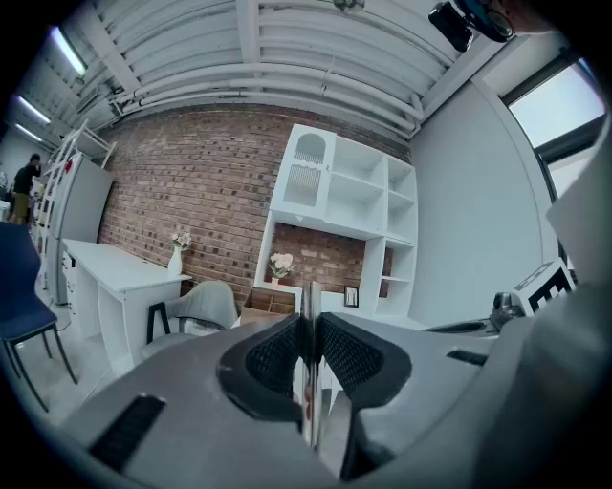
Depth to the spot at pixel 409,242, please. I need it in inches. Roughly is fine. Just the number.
34
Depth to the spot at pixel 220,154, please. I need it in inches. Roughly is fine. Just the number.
41
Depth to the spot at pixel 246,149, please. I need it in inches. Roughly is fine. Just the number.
43
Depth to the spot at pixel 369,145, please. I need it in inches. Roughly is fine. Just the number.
50
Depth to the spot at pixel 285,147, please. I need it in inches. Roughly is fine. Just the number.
45
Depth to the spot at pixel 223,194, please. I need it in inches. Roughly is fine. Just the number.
40
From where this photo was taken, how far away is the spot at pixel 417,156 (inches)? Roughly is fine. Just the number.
49
